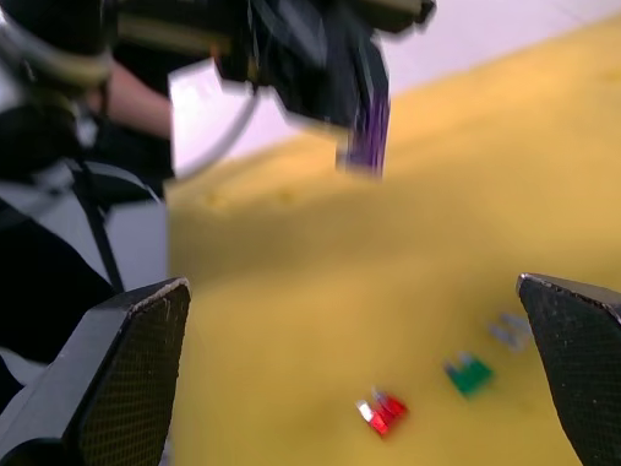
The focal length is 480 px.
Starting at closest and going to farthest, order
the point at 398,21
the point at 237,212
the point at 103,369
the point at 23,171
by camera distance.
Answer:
1. the point at 103,369
2. the point at 398,21
3. the point at 23,171
4. the point at 237,212

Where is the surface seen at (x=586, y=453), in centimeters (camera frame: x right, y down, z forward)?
(4.6, 3.7, 7.7)

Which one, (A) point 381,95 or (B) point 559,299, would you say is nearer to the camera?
(B) point 559,299

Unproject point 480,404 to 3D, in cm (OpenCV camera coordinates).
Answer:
(8.0, 8.0, 21.7)

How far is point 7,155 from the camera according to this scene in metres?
0.272

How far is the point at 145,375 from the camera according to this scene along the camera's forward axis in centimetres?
7.5

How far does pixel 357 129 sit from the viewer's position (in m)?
0.126

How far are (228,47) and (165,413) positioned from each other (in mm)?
133

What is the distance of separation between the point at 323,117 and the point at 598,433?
97 mm

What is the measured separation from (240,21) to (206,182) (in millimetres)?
228

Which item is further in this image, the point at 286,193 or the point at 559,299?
the point at 286,193

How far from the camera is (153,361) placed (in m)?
0.079

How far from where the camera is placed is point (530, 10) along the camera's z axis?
1.572ft

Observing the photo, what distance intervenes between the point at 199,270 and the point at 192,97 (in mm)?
281

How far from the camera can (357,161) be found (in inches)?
4.97

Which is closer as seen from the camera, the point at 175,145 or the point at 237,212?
the point at 237,212

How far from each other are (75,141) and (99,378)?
0.279 m

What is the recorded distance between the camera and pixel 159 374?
8.2 cm

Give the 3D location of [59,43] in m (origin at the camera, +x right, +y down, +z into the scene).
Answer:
(-0.135, -0.102, 0.257)

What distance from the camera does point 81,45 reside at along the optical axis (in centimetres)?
26.3

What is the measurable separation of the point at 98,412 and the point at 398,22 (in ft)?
0.602

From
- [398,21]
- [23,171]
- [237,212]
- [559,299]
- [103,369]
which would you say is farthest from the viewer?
[237,212]

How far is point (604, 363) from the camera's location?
0.238ft
